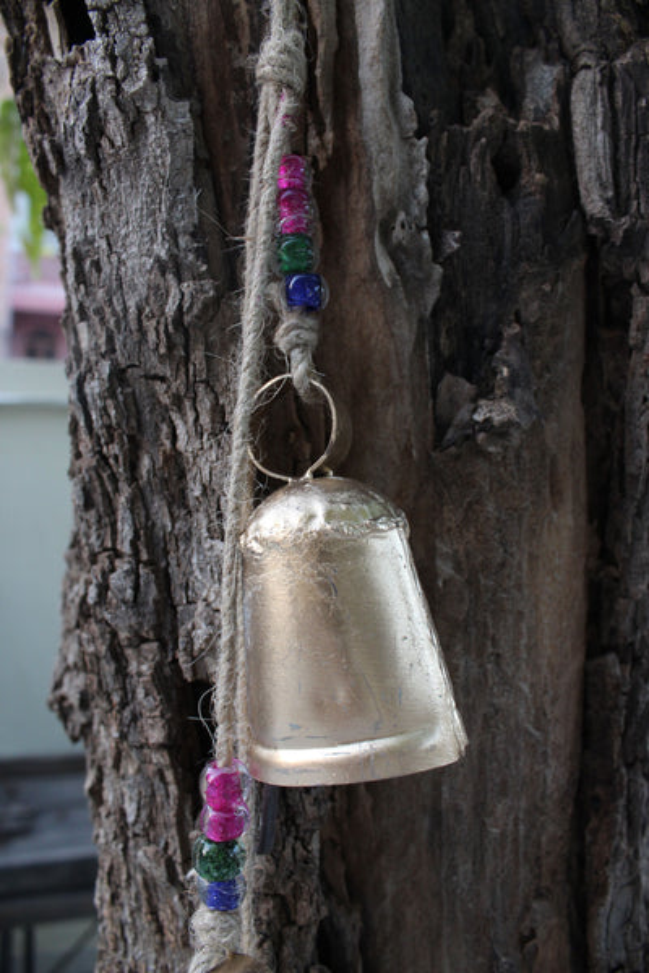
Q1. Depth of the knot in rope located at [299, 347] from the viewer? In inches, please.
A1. 15.9

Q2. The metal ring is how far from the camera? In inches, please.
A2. 16.3

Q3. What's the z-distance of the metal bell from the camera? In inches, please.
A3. 15.2

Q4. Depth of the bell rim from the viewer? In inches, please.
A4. 14.8

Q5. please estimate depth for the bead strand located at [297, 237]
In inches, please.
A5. 16.0

